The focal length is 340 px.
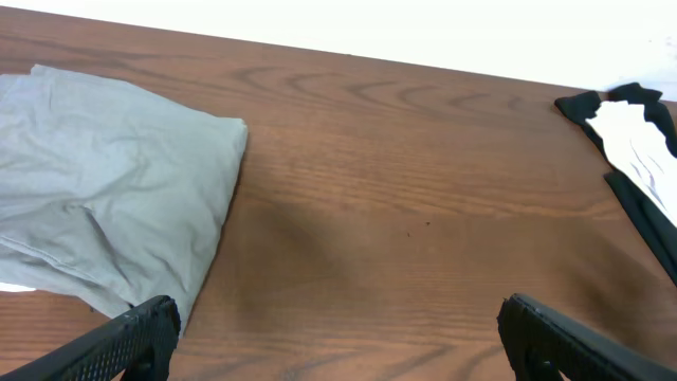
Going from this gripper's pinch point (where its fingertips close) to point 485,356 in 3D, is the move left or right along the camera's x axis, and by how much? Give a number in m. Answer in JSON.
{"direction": "right", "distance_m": 0.172}

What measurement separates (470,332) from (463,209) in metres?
0.181

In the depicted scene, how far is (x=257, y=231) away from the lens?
43.1 cm

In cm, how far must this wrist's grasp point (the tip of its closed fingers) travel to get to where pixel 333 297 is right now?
32.4

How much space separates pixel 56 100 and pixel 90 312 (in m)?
0.238

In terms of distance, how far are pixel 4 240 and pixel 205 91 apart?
0.329 meters

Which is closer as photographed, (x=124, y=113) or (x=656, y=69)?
(x=124, y=113)

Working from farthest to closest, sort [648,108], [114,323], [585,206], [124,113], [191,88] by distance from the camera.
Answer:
[648,108] → [585,206] → [191,88] → [124,113] → [114,323]

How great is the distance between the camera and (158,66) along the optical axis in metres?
0.549

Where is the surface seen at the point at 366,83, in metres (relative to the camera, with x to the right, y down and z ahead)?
(0.047, -0.198, 0.633)

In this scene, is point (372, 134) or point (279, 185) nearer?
point (279, 185)

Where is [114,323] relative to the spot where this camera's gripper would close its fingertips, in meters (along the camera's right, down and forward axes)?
(-0.048, -0.005, -0.022)

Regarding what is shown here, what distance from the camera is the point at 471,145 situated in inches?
23.72

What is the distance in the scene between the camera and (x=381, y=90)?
2.067 feet

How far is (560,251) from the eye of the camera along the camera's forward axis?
0.515 meters

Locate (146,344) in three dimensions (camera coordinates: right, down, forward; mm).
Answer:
(-46, 36, 80)

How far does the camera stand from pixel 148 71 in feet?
1.768

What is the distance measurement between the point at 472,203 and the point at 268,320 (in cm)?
34.4

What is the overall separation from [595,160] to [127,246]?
2.542 ft

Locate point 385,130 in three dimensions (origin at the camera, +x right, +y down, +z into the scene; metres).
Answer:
(0.074, -0.101, 0.576)

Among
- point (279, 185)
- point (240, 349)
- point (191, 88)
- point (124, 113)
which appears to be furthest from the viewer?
point (191, 88)

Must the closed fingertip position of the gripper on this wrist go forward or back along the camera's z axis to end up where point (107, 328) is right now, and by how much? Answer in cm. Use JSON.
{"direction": "back", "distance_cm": 2.4}

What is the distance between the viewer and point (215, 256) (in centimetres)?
40.3

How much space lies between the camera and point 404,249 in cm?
46.1

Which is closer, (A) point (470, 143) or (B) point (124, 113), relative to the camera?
(B) point (124, 113)

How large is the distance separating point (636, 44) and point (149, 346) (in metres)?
0.956

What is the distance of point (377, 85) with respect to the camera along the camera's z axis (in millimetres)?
637
